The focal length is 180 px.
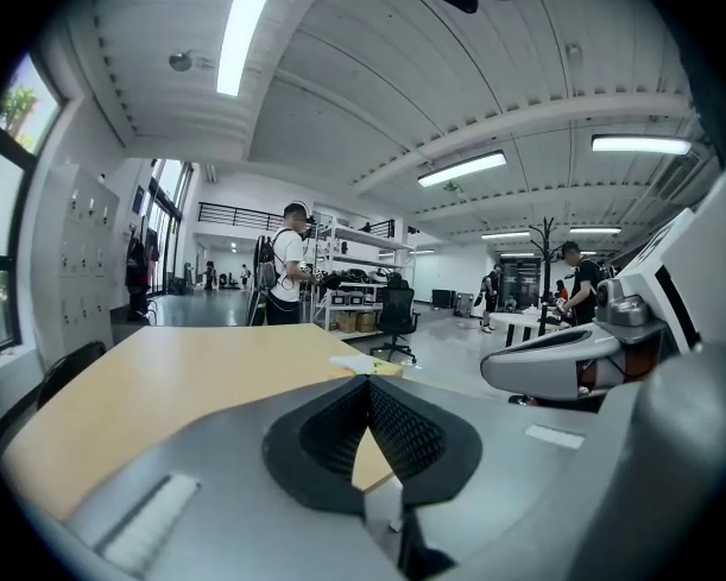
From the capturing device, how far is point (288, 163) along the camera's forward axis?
7.736 ft

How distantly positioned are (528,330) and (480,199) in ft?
8.834

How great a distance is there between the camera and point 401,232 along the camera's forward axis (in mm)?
3996

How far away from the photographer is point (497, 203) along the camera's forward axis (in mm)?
2725

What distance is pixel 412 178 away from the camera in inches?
105.10

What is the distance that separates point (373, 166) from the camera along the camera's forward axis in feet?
8.088

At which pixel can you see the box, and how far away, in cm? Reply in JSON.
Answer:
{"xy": [374, 366], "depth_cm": 39.5}

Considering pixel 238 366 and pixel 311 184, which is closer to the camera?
pixel 238 366

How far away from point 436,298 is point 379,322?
3.687 m

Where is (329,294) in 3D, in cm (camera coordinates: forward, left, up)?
(242.8, 45.6, -4.9)

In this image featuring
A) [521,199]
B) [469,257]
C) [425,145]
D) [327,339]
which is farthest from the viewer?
[469,257]

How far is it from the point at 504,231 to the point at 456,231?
137.9 cm

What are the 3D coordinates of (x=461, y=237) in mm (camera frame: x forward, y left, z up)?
(4753, -2892, 1581)

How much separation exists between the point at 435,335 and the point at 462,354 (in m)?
0.953

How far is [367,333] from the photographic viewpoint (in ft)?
9.319

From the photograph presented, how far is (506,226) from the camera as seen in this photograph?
3.862 m

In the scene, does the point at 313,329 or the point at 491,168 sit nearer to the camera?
the point at 313,329

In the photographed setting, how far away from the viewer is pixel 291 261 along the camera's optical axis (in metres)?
1.320
